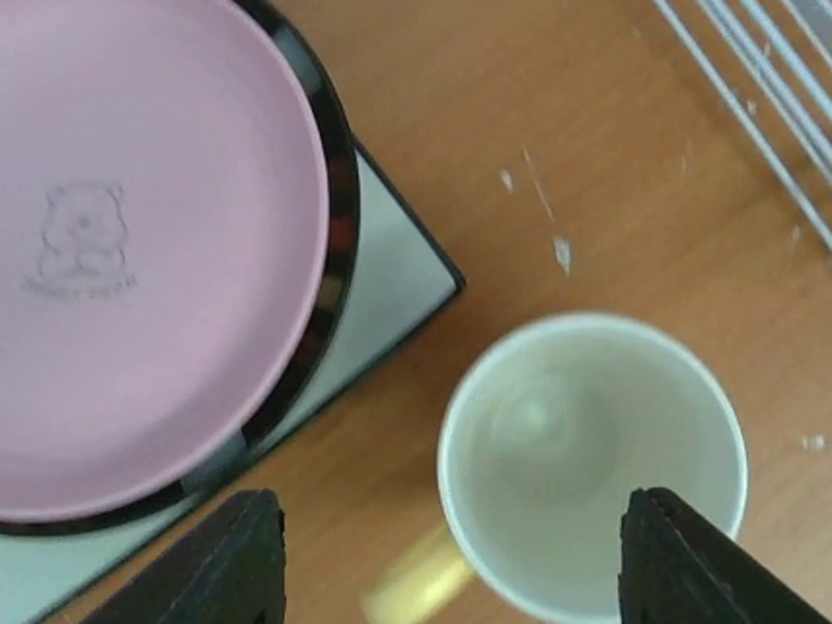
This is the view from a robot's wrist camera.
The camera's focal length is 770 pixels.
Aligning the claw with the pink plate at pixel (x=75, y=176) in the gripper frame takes 14 centimeters left and 2 centimeters down.
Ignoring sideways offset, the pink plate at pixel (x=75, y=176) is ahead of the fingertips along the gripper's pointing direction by 20 centimeters.
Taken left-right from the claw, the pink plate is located 14 centimeters left.
